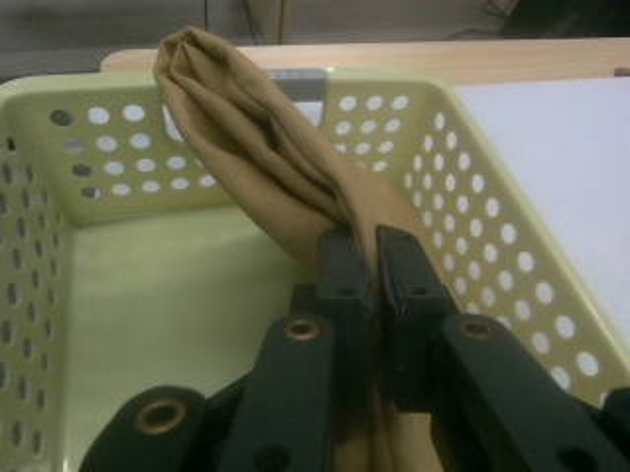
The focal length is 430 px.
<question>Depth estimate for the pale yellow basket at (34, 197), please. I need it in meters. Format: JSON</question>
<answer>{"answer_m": 0.186}</answer>
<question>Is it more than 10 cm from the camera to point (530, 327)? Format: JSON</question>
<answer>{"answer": true}</answer>
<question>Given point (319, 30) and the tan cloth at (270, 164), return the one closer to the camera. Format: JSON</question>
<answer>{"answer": "tan cloth at (270, 164)"}</answer>
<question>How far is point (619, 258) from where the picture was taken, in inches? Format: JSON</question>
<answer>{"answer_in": 11.2}</answer>
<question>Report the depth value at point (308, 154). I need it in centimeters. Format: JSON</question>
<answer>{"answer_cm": 11.2}</answer>
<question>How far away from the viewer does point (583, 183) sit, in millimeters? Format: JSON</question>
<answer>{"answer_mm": 322}</answer>
